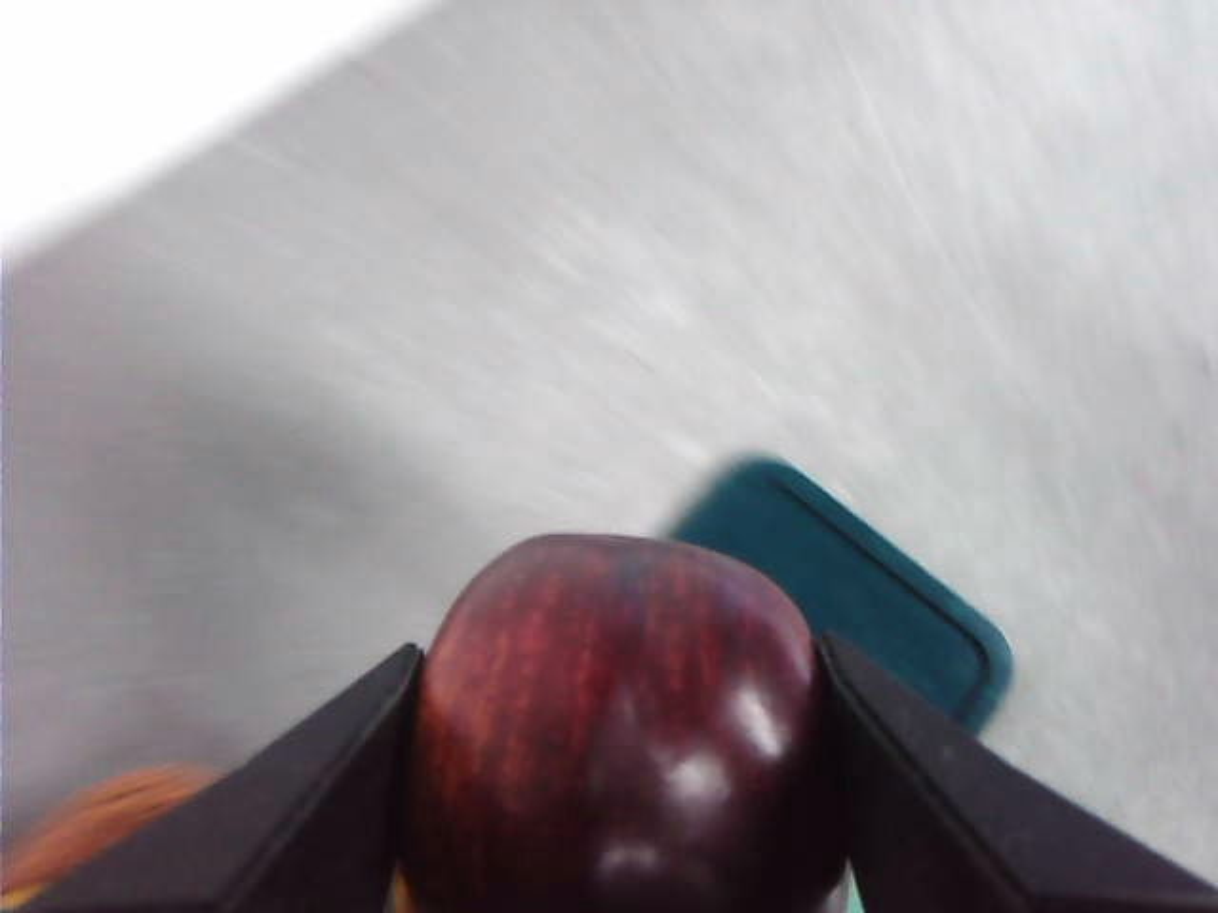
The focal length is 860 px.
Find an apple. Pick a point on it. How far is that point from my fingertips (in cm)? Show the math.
Where the fingertips would meet: at (630, 665), depth ≈ 12.3 cm
Apple: at (615, 742), depth ≈ 8.6 cm
Ahead = object depth - fingertip depth = 8.6 - 12.3 = -3.7 cm
Right of the fingertips ≈ -0.2 cm
Down from the fingertips ≈ -0.1 cm
Straight-line distance = √(ahead² + right² + down²) = √((-3.7)² + (-0.2)² + (-0.1)²) = 3.7 cm
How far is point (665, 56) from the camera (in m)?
0.576
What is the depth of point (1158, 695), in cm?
41.3
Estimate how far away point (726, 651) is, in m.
0.096
